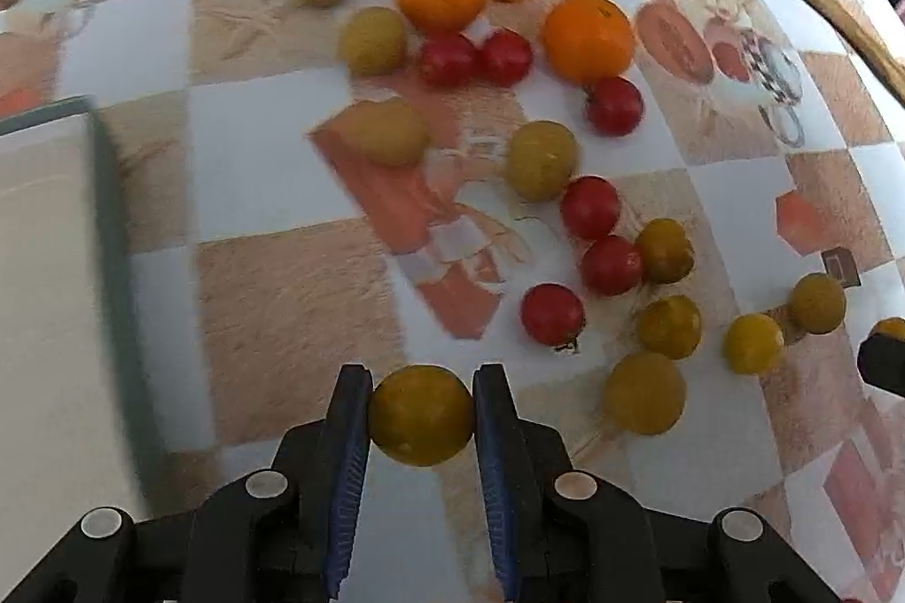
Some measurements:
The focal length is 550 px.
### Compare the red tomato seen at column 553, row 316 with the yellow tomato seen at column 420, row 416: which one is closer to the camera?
the yellow tomato

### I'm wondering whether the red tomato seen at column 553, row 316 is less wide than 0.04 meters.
yes

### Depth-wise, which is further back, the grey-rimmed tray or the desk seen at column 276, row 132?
the desk

